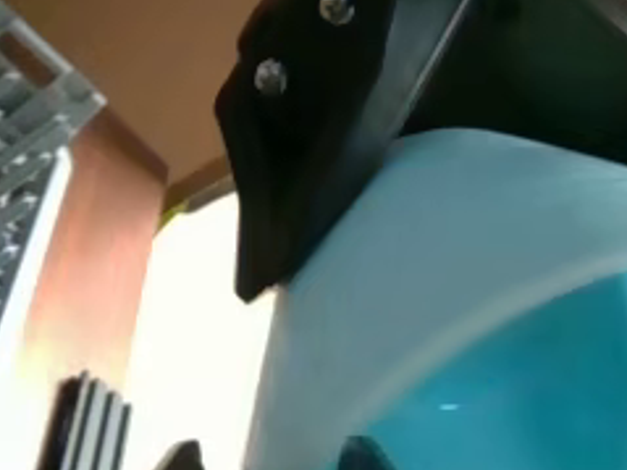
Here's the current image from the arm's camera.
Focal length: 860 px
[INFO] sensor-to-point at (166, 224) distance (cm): 92.6
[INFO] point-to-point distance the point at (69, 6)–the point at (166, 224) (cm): 25.8
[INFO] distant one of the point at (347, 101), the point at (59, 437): point at (59, 437)
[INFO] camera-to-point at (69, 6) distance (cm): 78.4
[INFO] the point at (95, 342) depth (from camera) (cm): 75.5
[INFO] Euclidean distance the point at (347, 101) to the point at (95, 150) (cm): 78.9
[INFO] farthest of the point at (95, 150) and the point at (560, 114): point at (95, 150)
